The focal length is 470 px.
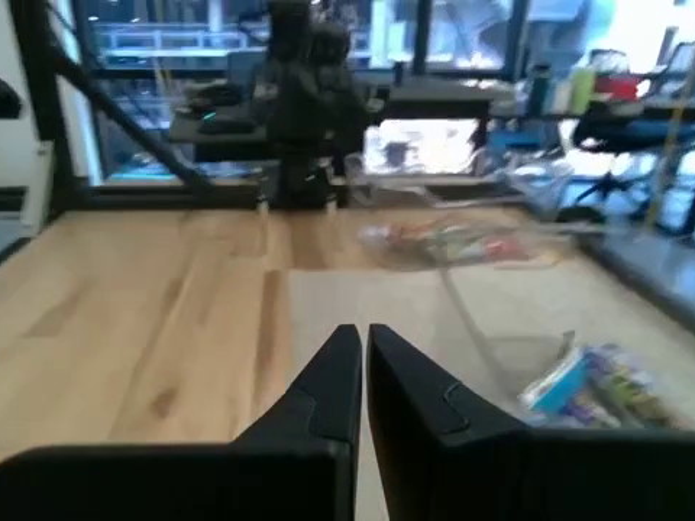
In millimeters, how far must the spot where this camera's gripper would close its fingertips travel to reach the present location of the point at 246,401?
270

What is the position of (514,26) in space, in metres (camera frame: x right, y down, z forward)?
(1.148, -1.615, 3.307)

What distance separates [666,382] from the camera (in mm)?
393

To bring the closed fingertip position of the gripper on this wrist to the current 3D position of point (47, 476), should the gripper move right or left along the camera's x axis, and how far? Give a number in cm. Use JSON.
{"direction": "left", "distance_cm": 2.6}

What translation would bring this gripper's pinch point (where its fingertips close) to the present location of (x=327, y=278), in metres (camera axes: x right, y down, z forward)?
(-0.027, 0.002, 0.430)

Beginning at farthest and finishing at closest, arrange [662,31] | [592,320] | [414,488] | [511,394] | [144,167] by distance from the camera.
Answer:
[662,31] > [144,167] > [592,320] > [511,394] > [414,488]

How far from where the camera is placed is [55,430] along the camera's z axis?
313mm

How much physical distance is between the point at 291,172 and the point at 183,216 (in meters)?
0.181

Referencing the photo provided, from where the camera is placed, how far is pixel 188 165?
728mm

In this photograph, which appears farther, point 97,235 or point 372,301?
point 97,235

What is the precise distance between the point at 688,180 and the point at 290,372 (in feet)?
12.617

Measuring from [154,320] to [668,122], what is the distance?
9.727 feet

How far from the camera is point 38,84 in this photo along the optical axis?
0.606 metres

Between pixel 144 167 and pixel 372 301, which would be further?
pixel 144 167

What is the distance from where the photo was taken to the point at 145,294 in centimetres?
49.1

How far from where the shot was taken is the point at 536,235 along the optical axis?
68.3 cm

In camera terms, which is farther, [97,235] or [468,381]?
[97,235]

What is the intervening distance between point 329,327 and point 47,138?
50.9 centimetres

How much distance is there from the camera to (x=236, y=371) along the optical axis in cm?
38.3

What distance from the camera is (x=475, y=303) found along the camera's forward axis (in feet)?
1.640

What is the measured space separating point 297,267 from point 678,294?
406 millimetres

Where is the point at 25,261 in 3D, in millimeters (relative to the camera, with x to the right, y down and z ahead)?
(-396, 1, 551)

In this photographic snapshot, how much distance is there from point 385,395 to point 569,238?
66.5cm

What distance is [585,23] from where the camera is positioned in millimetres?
3344

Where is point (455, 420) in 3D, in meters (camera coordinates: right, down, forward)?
(0.014, 0.021, 0.063)

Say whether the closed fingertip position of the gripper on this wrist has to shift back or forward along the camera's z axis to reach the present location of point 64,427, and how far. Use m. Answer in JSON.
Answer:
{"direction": "forward", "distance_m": 0.207}

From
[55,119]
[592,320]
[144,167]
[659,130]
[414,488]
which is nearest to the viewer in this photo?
[414,488]
